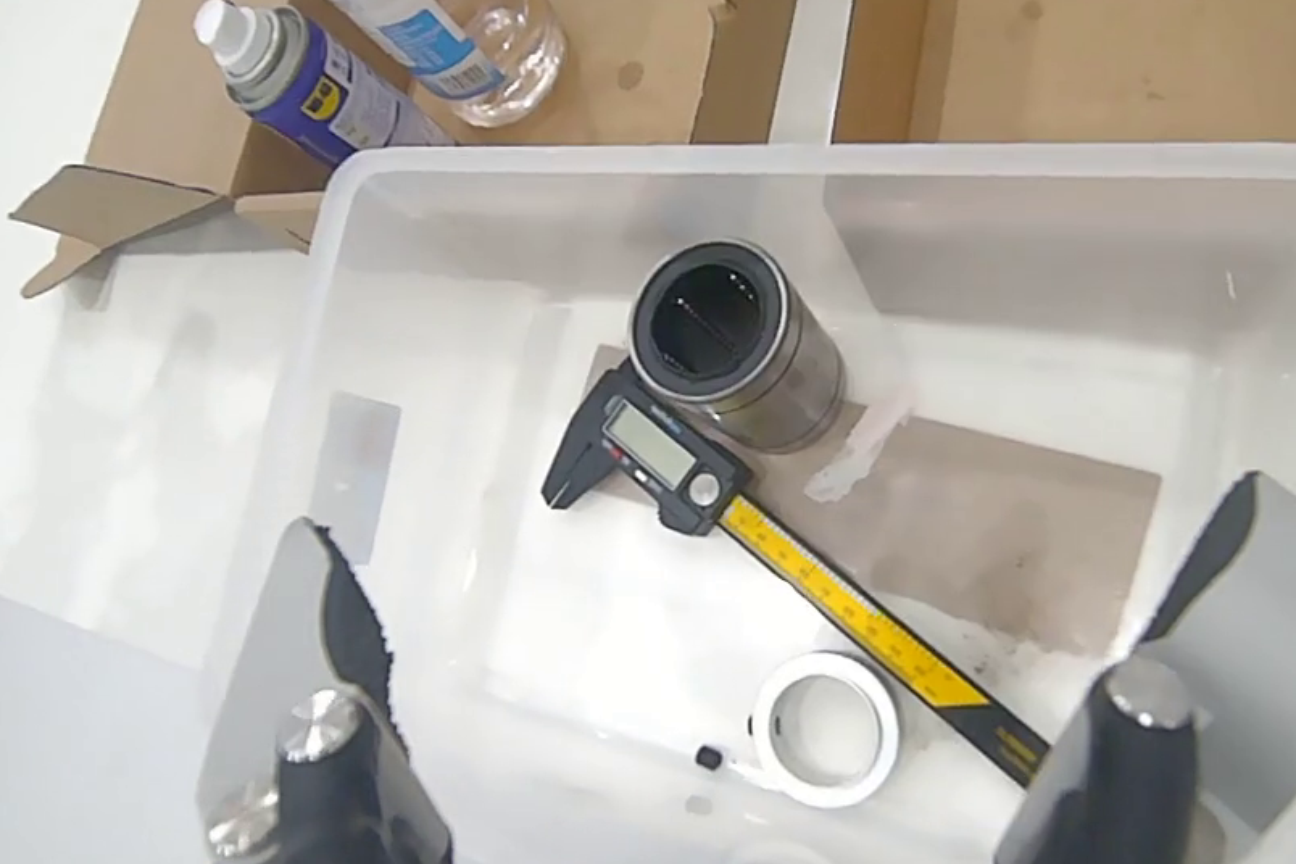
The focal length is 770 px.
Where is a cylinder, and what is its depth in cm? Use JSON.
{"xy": [722, 344], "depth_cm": 24.0}
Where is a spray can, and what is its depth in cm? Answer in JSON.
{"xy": [294, 78], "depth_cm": 27.5}
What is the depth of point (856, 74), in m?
0.236
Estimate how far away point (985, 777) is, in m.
0.244
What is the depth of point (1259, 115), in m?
0.243
